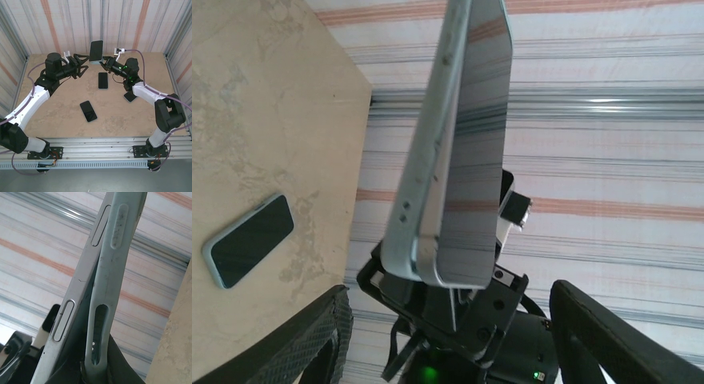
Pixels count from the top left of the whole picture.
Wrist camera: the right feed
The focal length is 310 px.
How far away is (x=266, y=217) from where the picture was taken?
1.514 feet

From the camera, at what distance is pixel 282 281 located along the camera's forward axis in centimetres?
51.6

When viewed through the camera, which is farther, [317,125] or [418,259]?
[317,125]

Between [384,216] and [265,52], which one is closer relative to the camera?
[265,52]

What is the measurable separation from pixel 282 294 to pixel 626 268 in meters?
0.689

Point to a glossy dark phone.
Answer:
(476, 160)

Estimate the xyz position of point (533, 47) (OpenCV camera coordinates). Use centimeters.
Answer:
(17.2, -27.6, 59.7)

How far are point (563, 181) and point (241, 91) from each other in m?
0.655

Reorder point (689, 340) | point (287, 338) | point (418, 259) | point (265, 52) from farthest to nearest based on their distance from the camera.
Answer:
point (689, 340), point (265, 52), point (418, 259), point (287, 338)

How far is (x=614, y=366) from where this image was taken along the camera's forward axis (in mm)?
66

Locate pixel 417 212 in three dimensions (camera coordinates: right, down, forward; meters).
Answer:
(-0.010, 0.008, 0.109)

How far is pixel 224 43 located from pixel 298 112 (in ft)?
0.510

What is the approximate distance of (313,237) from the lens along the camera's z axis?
0.592 meters

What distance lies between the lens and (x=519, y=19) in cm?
53.4

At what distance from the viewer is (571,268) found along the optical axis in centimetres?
70.0

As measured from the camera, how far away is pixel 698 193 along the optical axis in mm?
684

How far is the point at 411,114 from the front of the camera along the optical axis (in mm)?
841

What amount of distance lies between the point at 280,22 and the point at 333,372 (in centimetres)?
54.9
